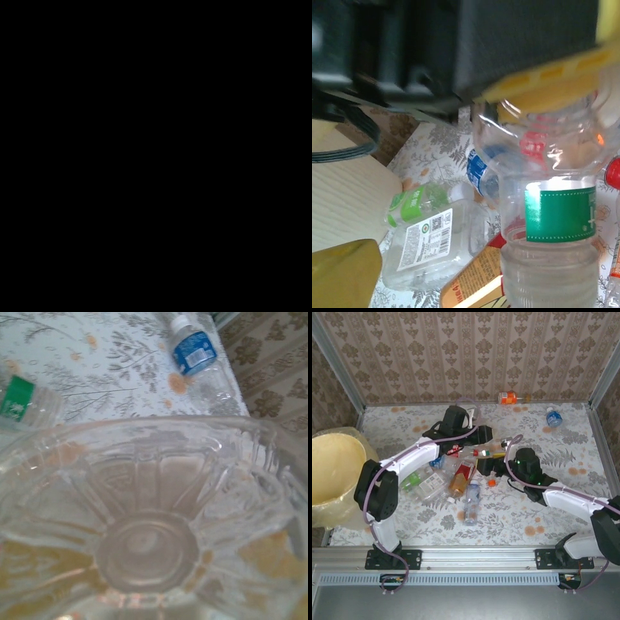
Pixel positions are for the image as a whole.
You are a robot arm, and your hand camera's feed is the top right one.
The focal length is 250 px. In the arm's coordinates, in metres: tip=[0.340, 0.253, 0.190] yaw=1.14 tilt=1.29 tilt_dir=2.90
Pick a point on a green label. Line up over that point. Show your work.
Green label: pixel (559, 212)
Where the gripper would land: (513, 256)
Error right in the image ≈ 0.023 m
Error up in the image ≈ 0.010 m
Image right, in the arm's axes = (cos(yaw), sin(yaw)) = (cos(1.14), sin(1.14)) = (0.418, 0.909)
Image up, in the arm's axes = (-sin(yaw), cos(yaw)) = (-0.909, 0.418)
Move = error right × image right + error up × image up = 0.023 × (0.418, 0.909) + 0.010 × (-0.909, 0.418) = (0.001, 0.025) m
New position = tip + move = (0.340, 0.253) + (0.001, 0.025) = (0.341, 0.278) m
Length of the move = √(0.001² + 0.025²) = 0.025 m
Lined up before the move (within 0.02 m)? 0.025 ≥ 0.02, so no
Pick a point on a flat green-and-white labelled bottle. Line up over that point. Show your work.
Flat green-and-white labelled bottle: pixel (421, 237)
Where the gripper would land: (513, 256)
Error right in the image ≈ -0.196 m
Error up in the image ≈ 0.113 m
Image right, in the arm's axes = (cos(yaw), sin(yaw)) = (cos(1.14), sin(1.14)) = (0.418, 0.909)
Image up, in the arm's axes = (-sin(yaw), cos(yaw)) = (-0.909, 0.418)
Move = error right × image right + error up × image up = -0.196 × (0.418, 0.909) + 0.113 × (-0.909, 0.418) = (-0.185, -0.131) m
New position = tip + move = (0.340, 0.253) + (-0.185, -0.131) = (0.155, 0.122) m
Length of the move = √((-0.185)² + (-0.131)²) = 0.227 m
Lined up before the move (within 0.02 m)? 0.227 ≥ 0.02, so no
